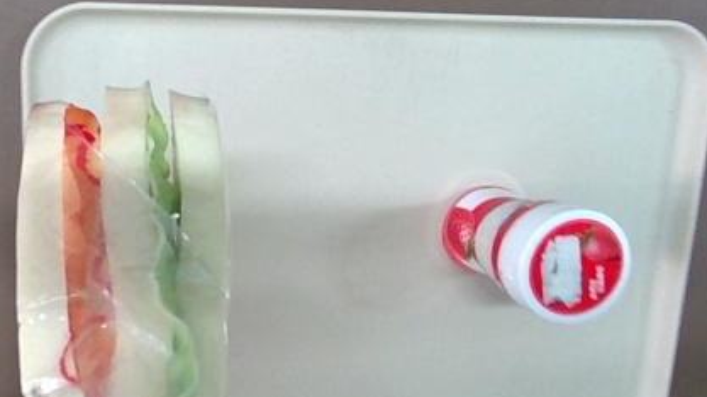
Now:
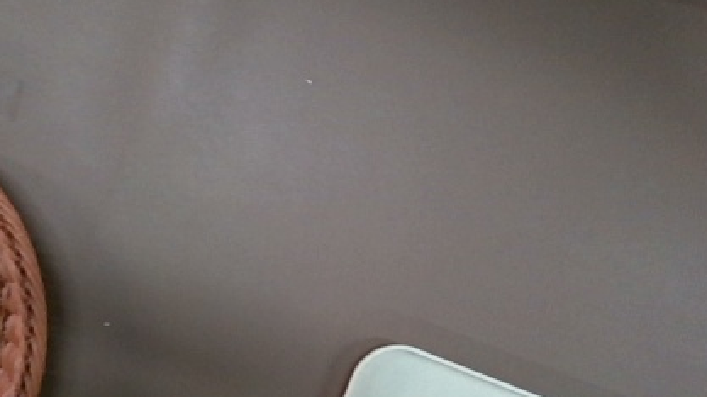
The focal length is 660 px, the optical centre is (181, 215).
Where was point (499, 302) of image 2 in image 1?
out of view
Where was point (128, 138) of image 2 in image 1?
out of view
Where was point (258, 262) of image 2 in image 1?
out of view
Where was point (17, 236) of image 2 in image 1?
out of view
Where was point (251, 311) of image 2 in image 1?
out of view
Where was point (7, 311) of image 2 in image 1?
out of view
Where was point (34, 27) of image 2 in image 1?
out of view
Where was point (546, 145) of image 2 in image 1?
out of view
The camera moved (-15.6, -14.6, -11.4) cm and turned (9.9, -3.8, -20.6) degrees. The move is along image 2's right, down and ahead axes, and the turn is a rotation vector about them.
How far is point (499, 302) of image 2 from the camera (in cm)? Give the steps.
Match in image 1: out of view, so can't triangulate
Estimated depth ≈ 46.5 cm
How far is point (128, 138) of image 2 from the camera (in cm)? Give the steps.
Match in image 1: out of view, so can't triangulate
Estimated depth ≈ 46.9 cm
